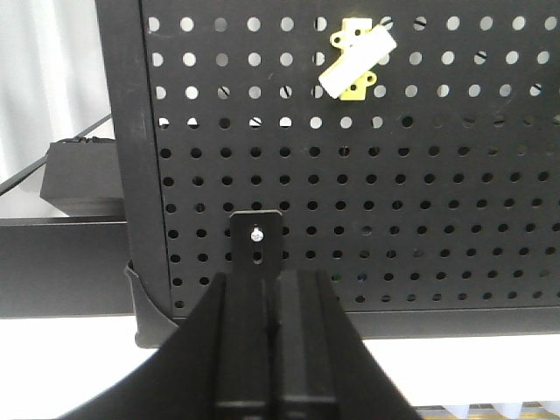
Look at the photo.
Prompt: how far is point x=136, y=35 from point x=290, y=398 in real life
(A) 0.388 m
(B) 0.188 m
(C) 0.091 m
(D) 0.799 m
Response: (B)

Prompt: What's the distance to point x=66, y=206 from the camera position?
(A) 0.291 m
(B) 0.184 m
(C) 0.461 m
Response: (A)

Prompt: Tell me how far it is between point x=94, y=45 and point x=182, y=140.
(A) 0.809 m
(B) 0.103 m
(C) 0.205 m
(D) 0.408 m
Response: (A)

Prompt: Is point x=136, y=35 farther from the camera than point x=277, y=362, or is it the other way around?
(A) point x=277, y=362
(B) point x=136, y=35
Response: (B)

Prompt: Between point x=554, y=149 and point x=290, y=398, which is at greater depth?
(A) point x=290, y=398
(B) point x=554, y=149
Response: (B)

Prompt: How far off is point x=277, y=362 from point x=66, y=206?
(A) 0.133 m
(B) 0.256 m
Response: (B)

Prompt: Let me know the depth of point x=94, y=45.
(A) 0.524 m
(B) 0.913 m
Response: (B)

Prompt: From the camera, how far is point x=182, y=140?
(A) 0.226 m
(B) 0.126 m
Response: (A)

